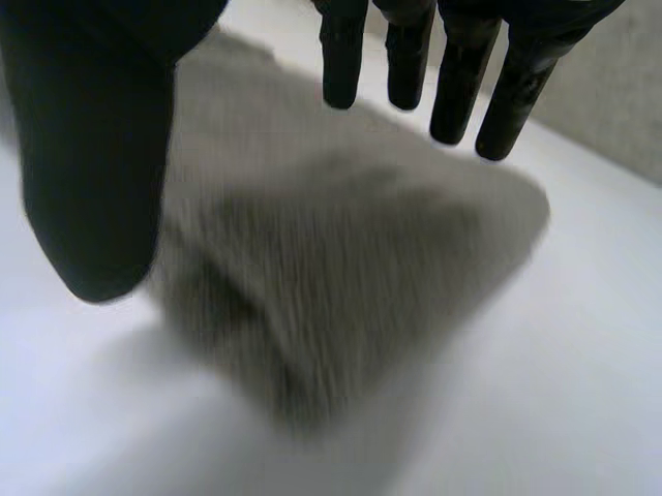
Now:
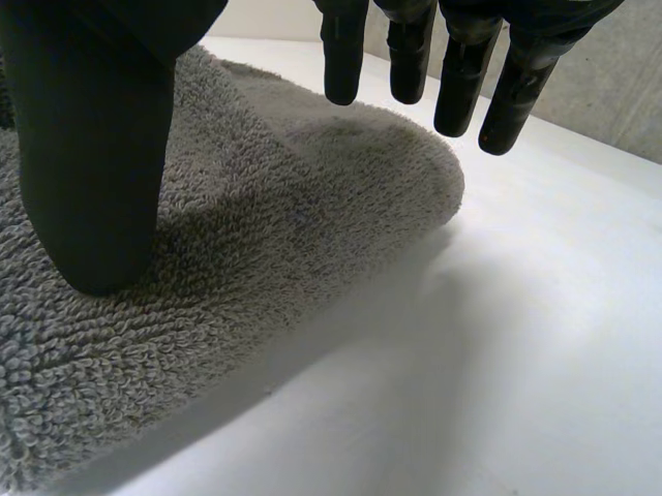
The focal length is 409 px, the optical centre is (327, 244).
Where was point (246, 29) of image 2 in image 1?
out of view
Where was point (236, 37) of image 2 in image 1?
out of view
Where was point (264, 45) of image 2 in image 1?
out of view
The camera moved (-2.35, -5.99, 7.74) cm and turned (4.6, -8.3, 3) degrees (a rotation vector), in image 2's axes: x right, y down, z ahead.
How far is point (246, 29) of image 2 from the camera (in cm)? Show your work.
In image 1: out of view, so can't triangulate
Depth ~ 71.9 cm
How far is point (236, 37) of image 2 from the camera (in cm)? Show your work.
In image 1: out of view, so can't triangulate
Depth ~ 71.4 cm
